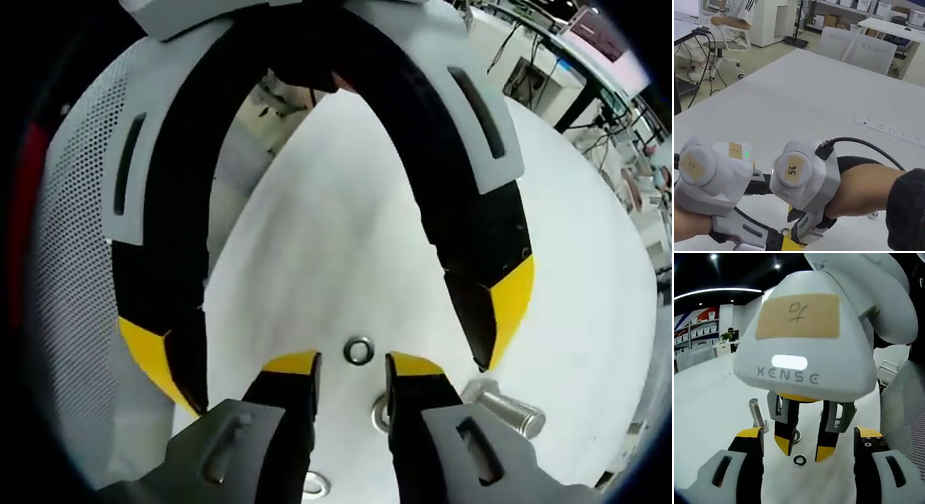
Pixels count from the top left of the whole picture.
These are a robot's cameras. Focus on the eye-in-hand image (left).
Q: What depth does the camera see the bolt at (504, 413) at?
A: 3.0 in.
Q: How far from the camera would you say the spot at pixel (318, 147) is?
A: 6.8 in.
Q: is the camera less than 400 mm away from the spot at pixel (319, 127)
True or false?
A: True.
